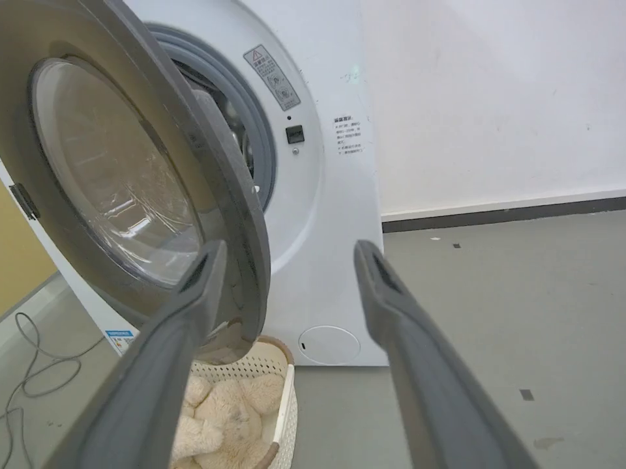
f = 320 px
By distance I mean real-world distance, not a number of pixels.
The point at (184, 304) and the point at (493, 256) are 94.6 cm apart.
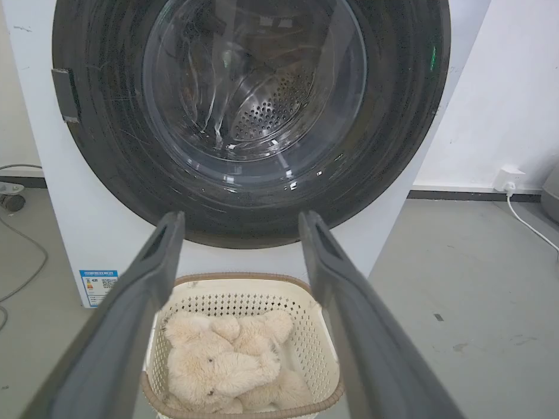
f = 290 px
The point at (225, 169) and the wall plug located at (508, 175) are 128.9 cm apart.
